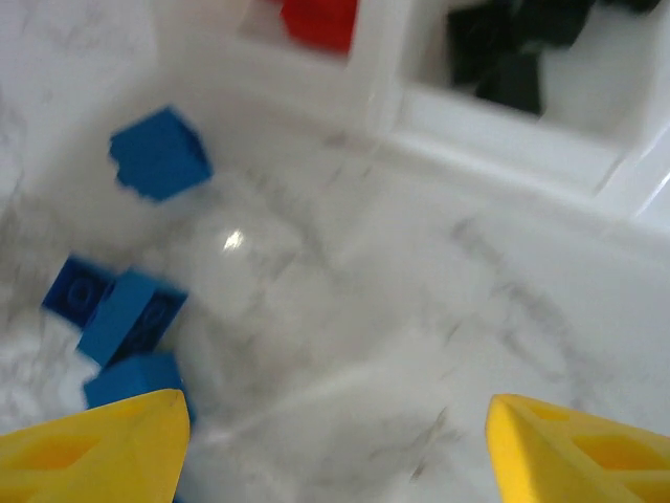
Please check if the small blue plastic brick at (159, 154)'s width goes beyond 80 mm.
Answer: No
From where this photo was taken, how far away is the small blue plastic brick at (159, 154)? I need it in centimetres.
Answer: 21.2 cm or so.
